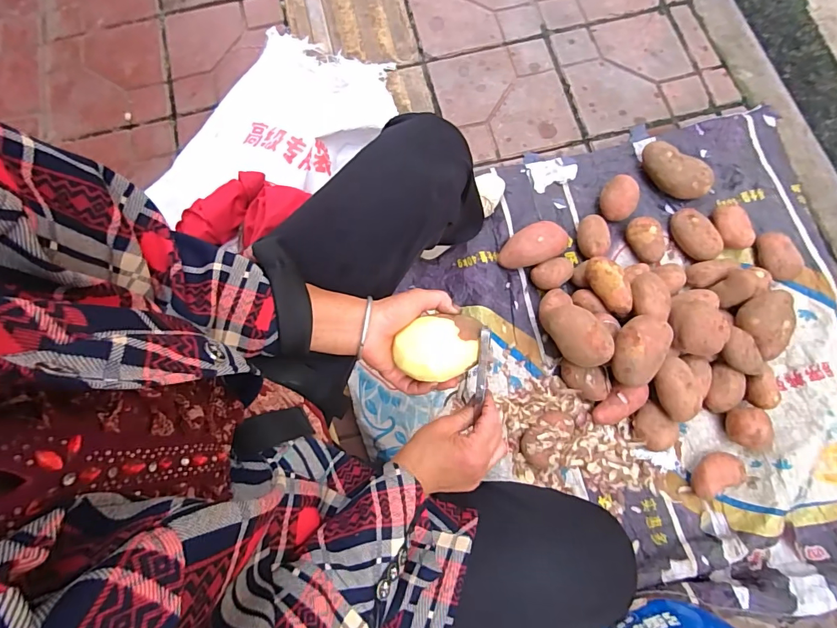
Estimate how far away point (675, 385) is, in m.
0.712
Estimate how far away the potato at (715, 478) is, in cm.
73.9
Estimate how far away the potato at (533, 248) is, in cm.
85.0
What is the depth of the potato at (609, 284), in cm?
79.1
